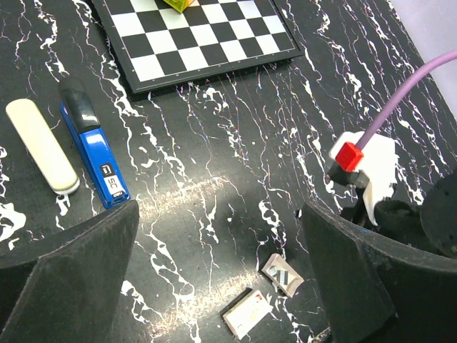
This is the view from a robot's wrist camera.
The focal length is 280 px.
> Project the fingertip-to-cream-white rounded bar located at (43, 146) vector onto the approach axis: how long is it, in meters? Answer in a sentence.
The forward offset of the cream-white rounded bar located at (43, 146) from the gripper's fingertips along the approach axis is 0.124 m.
> How far ahead of the fingertips, along the approach axis, is the black-and-white checkered board located at (200, 43), in meters? Answer in a sentence.
For the fingertips to be even with the black-and-white checkered board located at (200, 43), the arm must advance 0.343 m.
> Is the gripper currently to the right of the black-and-white checkered board located at (200, 43), so that it must move left?
Yes
> Does reaching the cream-white rounded bar located at (43, 146) mean moving the hand left or right? Answer in a sentence.
In this image, the cream-white rounded bar located at (43, 146) sits on the gripper's left.
